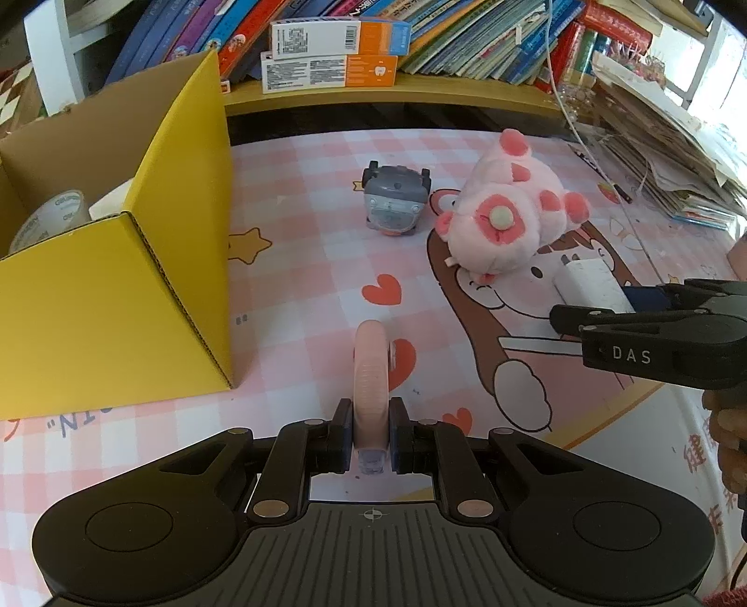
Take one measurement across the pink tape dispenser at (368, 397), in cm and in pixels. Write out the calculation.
Real span ≈ 1.6 cm
Edges: (352, 397), (390, 398)
Span in pixels = sqrt((390 - 352)^2 + (398 - 397)^2) = 38 px
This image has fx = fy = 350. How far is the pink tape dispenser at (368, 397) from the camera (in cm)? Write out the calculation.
Depth = focal length * real span / span in pixels = 350 * 1.6 / 38 = 14.7 cm
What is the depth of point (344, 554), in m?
0.05
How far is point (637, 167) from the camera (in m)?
0.37
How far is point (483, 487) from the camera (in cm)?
6.6
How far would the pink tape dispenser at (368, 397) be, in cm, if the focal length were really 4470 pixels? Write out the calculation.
Depth = focal length * real span / span in pixels = 4470 * 1.6 / 38 = 188.2 cm
